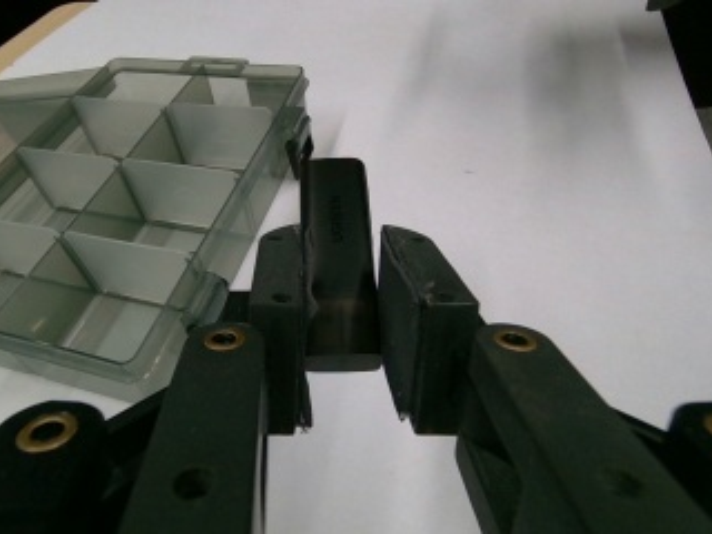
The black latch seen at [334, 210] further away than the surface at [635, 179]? no
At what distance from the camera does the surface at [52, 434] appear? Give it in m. 0.058
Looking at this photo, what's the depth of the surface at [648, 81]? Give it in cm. 32.5
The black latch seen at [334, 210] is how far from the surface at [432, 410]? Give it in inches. 1.9
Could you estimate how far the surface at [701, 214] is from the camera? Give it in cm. 24.6
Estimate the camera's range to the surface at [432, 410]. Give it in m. 0.085
